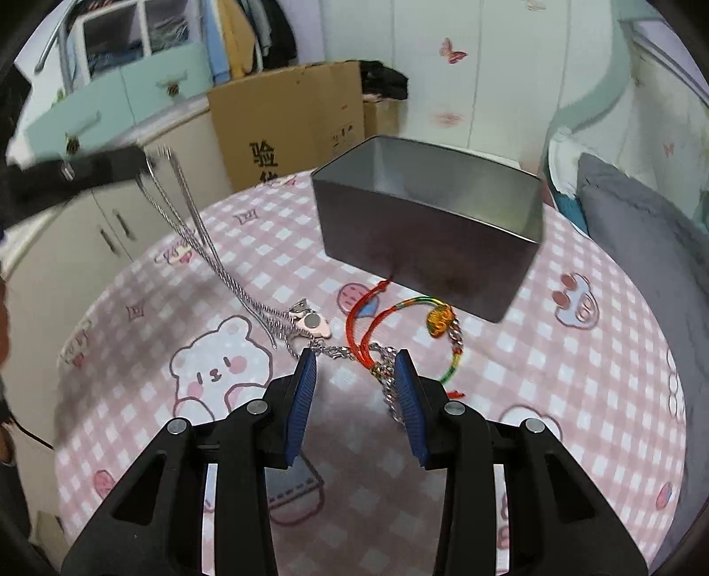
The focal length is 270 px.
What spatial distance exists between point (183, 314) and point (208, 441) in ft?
0.489

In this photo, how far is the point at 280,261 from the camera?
20.8cm

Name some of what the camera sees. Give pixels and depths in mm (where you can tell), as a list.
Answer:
- rainbow bracelet (439, 324)
- pink checked cloth (576, 355): 134 mm
- wardrobe (133, 98)
- red cord (352, 321)

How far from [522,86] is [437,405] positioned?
1.347m

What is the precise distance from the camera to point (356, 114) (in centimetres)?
81.6

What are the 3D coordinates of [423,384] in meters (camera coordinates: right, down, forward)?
(0.025, 0.034, 0.092)

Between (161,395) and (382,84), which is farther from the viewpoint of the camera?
(382,84)

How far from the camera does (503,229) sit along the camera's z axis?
0.115 meters

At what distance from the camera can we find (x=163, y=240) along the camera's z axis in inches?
9.66

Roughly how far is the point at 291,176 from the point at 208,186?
2.527 ft

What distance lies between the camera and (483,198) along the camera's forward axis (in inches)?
7.68

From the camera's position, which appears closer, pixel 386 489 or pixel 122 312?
pixel 386 489

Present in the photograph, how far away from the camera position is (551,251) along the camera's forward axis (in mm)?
197

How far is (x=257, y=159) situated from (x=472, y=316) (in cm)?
88.4

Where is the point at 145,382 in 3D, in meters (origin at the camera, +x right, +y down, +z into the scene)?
(-0.144, 0.065, 0.140)

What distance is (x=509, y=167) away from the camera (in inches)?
6.50

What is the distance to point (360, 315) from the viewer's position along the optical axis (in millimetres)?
170

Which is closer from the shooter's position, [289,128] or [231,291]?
[231,291]
